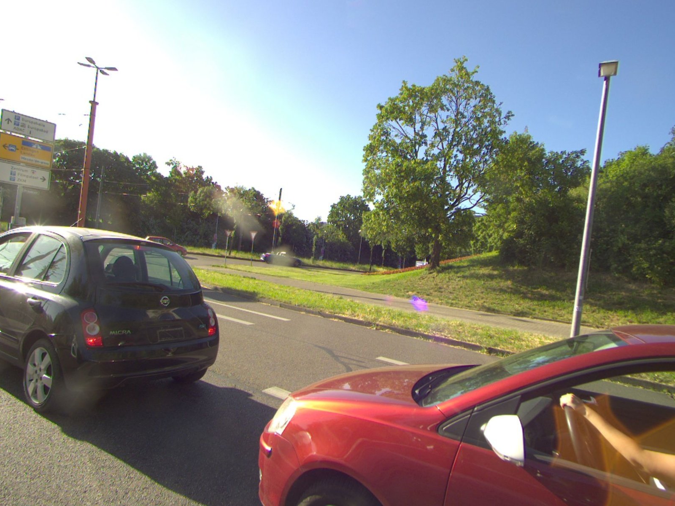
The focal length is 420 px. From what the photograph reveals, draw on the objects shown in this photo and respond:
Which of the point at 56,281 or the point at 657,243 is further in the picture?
the point at 657,243

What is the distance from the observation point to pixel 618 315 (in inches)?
598

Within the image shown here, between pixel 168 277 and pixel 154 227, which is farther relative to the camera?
pixel 154 227

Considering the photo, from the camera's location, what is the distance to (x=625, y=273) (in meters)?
18.0

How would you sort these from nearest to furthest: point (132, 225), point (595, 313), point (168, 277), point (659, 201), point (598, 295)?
point (168, 277) < point (595, 313) < point (598, 295) < point (659, 201) < point (132, 225)

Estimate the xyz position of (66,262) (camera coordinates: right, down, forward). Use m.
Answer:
(-2.71, 0.09, 4.10)

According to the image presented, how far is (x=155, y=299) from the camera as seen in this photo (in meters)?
3.74

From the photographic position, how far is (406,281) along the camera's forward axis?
2386 centimetres

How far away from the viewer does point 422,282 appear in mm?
22707

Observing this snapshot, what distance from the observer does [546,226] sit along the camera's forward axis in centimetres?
2023

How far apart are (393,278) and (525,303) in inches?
373

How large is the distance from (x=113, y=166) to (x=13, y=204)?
47.8 feet

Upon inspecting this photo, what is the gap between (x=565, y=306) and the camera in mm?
16350

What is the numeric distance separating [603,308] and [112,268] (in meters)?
16.9

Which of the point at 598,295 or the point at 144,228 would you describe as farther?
the point at 144,228

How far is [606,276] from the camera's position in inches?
725

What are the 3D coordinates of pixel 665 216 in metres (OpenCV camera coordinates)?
(14.38, -1.52, 18.59)

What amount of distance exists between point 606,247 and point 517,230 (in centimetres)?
468

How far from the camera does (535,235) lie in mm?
21030

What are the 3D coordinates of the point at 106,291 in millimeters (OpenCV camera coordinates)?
(-1966, 317, 3502)

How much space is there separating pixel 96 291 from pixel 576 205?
22190mm

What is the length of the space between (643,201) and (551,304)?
26.5 ft

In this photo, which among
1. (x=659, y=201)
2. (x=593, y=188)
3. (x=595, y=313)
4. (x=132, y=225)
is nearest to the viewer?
(x=593, y=188)
